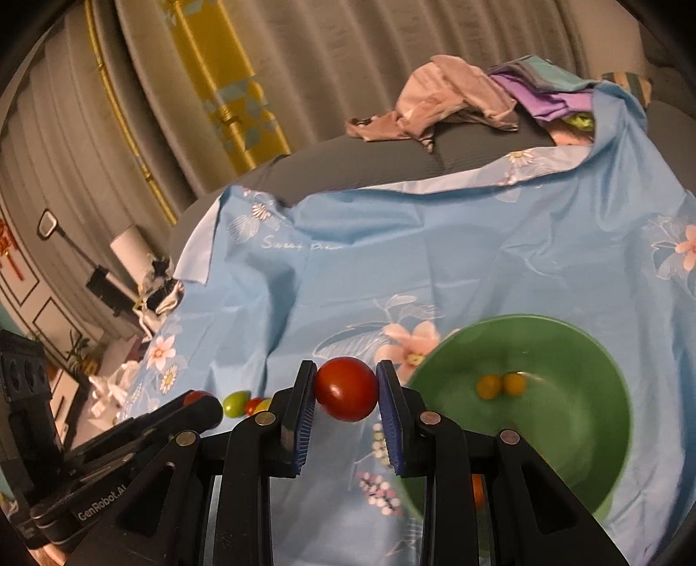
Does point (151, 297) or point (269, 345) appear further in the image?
point (151, 297)

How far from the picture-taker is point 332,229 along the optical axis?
0.526 metres

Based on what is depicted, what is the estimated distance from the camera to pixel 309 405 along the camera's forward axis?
97mm

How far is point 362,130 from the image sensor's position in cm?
49.3

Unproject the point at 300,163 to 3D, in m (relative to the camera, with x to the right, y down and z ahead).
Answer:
(-0.106, -0.311, 0.554)

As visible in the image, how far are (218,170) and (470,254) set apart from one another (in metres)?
0.973

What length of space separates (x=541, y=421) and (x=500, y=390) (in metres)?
0.059

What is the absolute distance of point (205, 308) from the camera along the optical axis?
0.567 meters

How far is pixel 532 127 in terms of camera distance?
372 millimetres

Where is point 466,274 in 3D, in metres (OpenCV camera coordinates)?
(0.178, -0.037, 0.369)

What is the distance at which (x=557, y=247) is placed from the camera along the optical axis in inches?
12.92

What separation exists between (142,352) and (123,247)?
0.703m

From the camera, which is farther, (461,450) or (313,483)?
(313,483)

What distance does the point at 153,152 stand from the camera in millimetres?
757

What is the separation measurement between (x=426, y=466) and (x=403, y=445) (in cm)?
1.0

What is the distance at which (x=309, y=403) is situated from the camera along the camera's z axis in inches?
3.73

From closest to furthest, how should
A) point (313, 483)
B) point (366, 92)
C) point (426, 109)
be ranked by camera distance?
point (313, 483) → point (426, 109) → point (366, 92)
